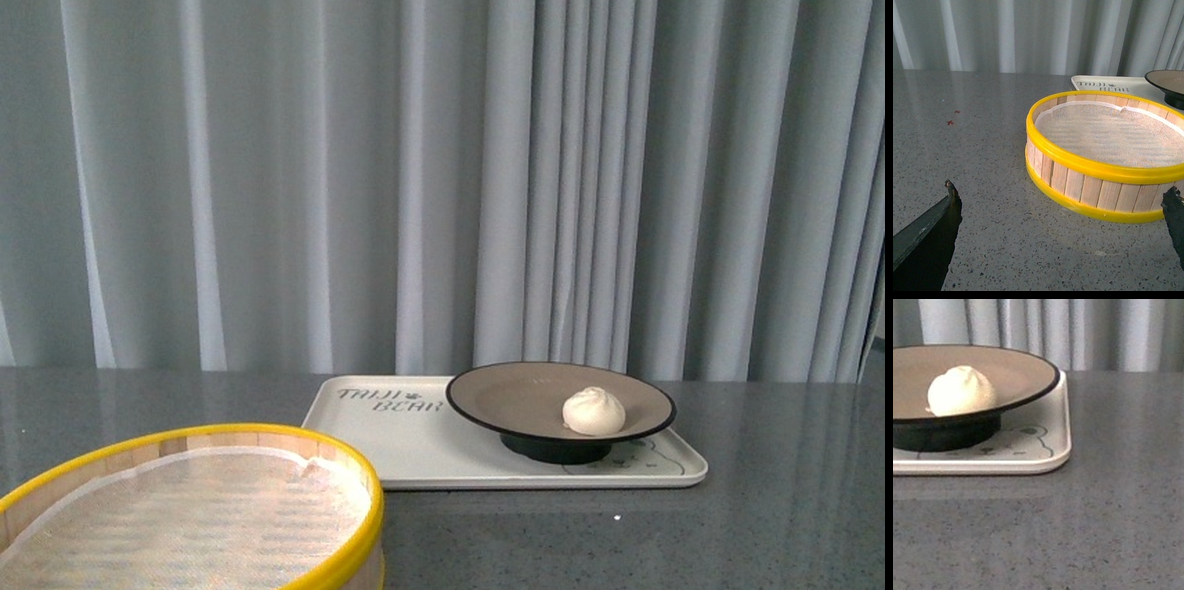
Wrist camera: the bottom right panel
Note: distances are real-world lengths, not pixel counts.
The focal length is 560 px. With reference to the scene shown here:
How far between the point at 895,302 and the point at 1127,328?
287 mm

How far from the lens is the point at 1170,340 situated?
72.7cm

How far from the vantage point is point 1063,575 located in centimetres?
32.0

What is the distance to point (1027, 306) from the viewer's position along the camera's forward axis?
700 mm

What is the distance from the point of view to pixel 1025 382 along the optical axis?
21.24 inches

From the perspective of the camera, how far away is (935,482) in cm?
43.5

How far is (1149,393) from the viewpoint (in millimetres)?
638

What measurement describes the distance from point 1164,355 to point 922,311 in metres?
0.30

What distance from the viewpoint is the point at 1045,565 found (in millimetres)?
330

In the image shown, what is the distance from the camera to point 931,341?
28.44 inches

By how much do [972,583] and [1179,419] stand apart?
320 mm

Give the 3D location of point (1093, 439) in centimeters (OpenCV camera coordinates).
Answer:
(5.0, -0.4, 51.3)

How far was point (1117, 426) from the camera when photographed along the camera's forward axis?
54.4 centimetres

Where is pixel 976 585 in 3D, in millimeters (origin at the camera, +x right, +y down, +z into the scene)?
(-35, 80, 314)

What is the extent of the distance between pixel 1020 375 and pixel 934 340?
20.2 centimetres

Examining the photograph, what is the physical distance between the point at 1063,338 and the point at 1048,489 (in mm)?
332

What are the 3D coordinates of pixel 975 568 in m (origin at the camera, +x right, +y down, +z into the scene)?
(-0.037, 0.073, 0.329)

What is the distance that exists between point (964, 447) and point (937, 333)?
0.27 metres
